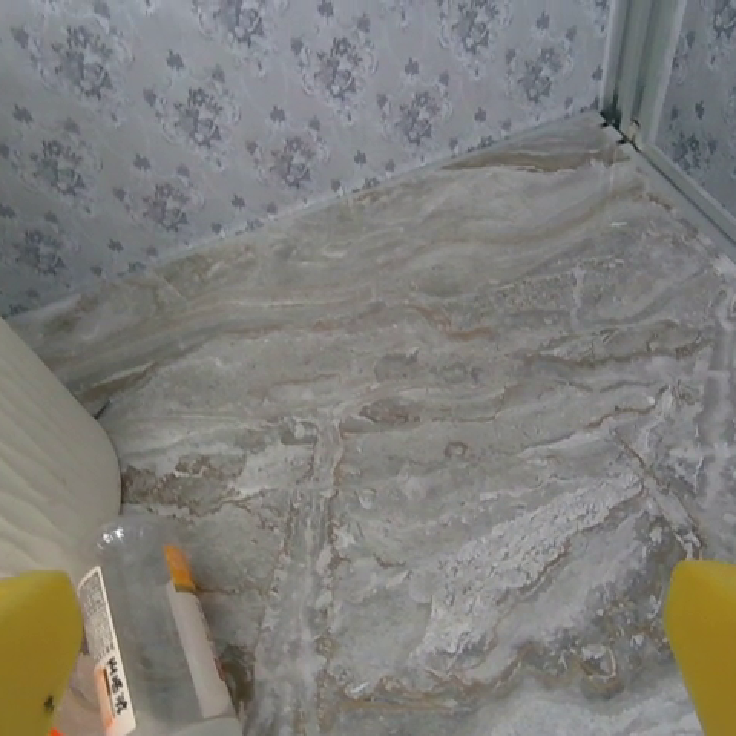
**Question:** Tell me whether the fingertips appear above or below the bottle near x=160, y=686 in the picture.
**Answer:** Above

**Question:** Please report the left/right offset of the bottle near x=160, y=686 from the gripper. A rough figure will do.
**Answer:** Left by 10 cm

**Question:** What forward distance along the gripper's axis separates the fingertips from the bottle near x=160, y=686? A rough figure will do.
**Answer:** 12 cm

